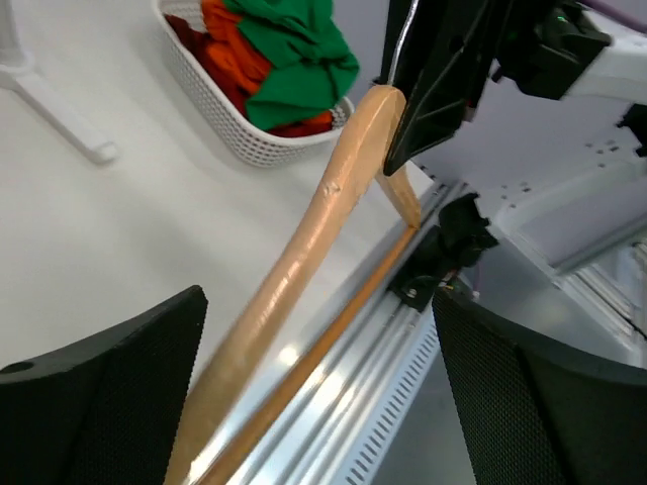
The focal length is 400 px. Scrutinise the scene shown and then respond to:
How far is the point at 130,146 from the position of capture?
1.778ft

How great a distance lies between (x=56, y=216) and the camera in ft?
1.46

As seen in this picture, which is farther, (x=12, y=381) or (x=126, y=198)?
(x=126, y=198)

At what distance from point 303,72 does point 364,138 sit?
438 mm

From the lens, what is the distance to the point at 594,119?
704 mm

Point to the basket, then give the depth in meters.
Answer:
(238, 126), 0.565 meters

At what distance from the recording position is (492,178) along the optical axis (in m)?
0.86

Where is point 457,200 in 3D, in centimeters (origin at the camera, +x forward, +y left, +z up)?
(57.6, -19.4, 6.7)

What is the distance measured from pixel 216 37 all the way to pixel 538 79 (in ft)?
1.45

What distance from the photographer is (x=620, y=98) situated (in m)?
0.37

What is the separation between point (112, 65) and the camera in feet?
1.99

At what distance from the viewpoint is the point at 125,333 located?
97 millimetres

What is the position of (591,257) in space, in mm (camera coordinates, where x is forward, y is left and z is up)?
(803, -550, -23)

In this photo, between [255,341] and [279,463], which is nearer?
[255,341]

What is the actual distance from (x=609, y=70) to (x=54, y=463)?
0.45m

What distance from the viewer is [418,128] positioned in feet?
0.78

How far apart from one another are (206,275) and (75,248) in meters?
0.15
